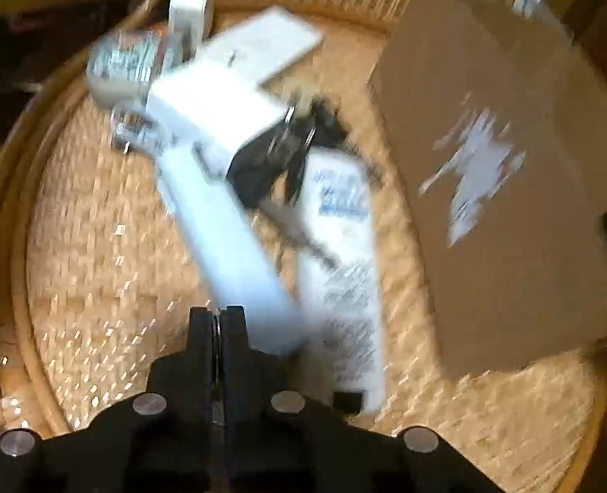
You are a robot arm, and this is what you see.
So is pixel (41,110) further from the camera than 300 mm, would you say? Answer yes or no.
No
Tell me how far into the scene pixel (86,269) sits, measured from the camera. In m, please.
Looks like 0.181 m.
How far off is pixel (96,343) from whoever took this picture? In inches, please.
Roughly 6.6 in from the viewpoint.
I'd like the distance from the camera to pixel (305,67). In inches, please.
Maybe 12.2 in.
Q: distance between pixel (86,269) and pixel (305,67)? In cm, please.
Roughly 22.4 cm in a straight line.
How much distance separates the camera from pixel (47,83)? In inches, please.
I'd say 8.6 in.
